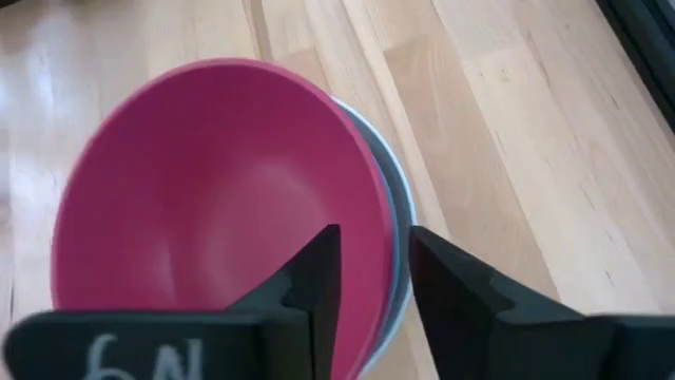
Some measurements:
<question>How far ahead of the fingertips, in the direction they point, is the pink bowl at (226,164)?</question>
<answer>3.4 inches.</answer>
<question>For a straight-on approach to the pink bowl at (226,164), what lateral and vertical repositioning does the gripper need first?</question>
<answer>2.8 inches left and 0.1 inches up.</answer>
